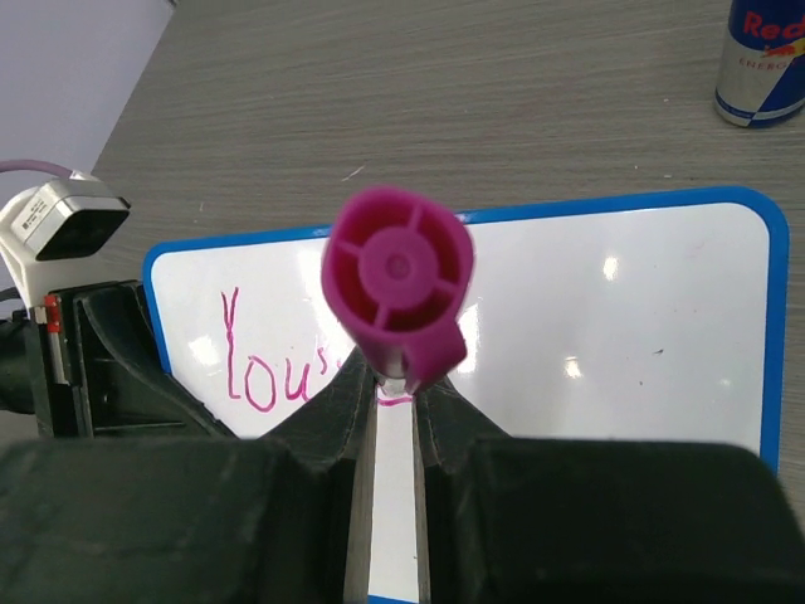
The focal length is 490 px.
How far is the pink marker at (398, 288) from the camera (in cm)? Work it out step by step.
Physical size ~ 1.6 cm
Endpoints: (322, 283), (464, 294)
Apparent size = sqrt((464 - 322)**2 + (294 - 283)**2) = 142 px
Depth = focal length * physical size / apparent size = 490 * 1.6 / 142 = 5.5 cm
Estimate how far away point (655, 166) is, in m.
0.334
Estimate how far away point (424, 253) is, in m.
0.055
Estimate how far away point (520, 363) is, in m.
0.216
